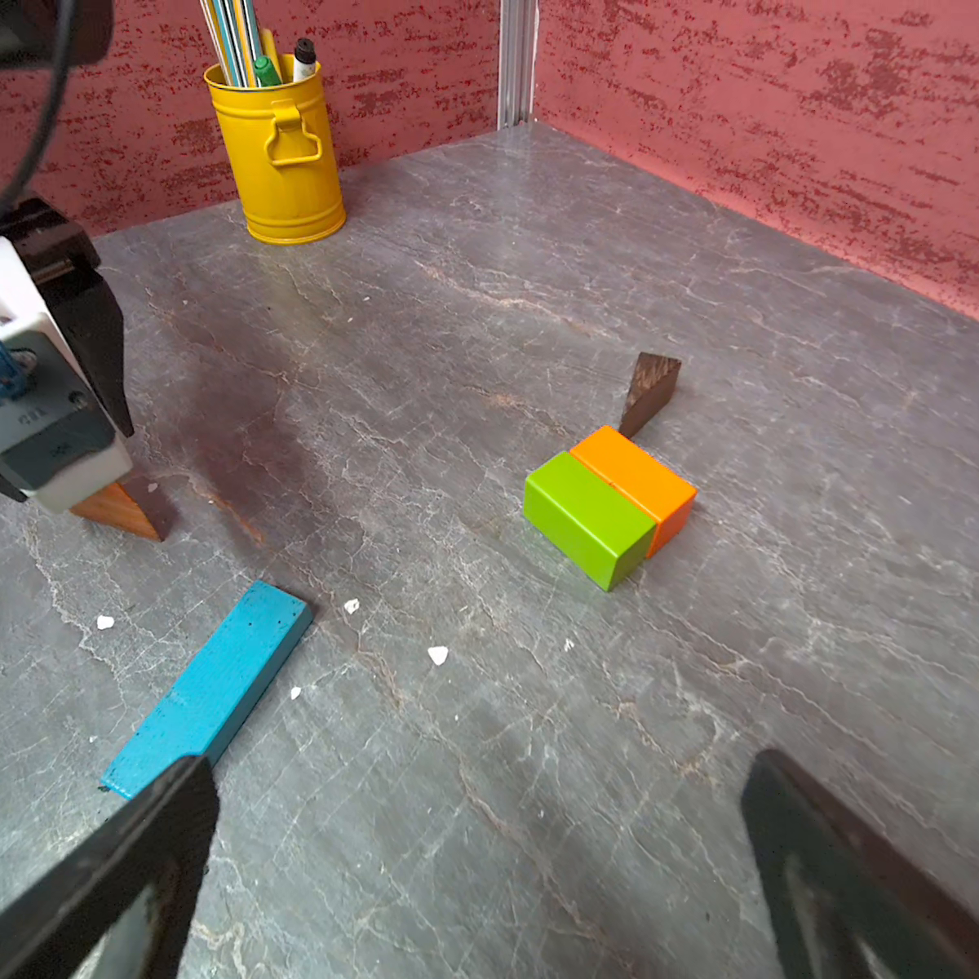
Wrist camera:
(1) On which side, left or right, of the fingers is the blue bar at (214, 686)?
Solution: Pretty sure it's left.
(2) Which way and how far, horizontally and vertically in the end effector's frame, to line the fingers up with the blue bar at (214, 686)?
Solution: Move the gripper 10.7 cm left and 8.4 cm down.
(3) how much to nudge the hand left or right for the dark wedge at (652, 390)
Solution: That's 10.3 cm right.
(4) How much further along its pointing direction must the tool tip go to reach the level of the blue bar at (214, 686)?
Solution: About 10.3 cm.
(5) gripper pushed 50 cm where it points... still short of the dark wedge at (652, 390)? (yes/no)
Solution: no
